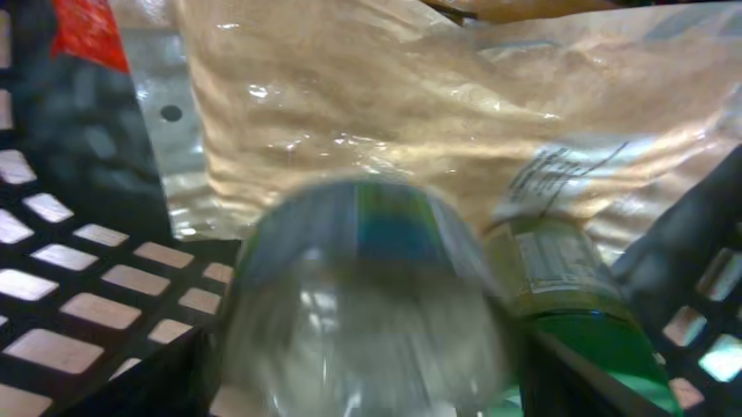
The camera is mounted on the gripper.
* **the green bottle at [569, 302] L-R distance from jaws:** Right 8 cm
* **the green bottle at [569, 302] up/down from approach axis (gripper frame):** Down 2 cm
